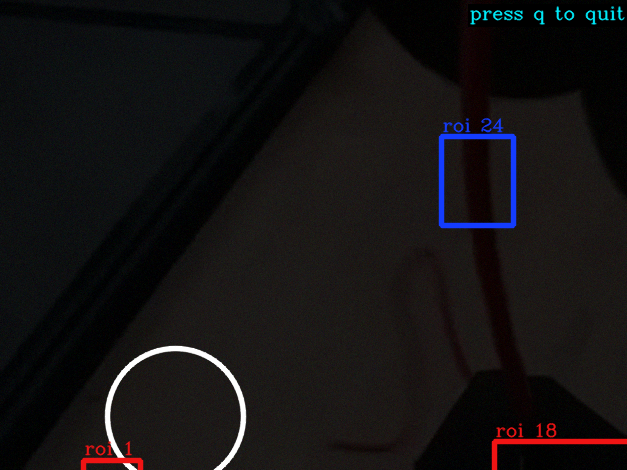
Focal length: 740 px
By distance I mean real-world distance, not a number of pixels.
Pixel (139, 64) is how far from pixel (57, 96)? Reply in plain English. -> As the crow flies, pixel (57, 96) to pixel (139, 64) is 9.5 in.
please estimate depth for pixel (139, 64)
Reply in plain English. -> Measured from the camera, pixel (139, 64) is 85.0 in away.
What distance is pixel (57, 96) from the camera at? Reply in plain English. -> From the lens, pixel (57, 96) is about 86.6 in away.
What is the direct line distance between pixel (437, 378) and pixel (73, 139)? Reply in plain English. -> The vector from pixel (437, 378) to pixel (73, 139) has a length of 73.7 in.
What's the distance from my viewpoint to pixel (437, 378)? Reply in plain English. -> The z-distance from the camera to pixel (437, 378) is 11.6 in.
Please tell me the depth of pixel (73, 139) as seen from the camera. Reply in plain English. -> Pixel (73, 139) has a depth from the camera of 79.9 in.
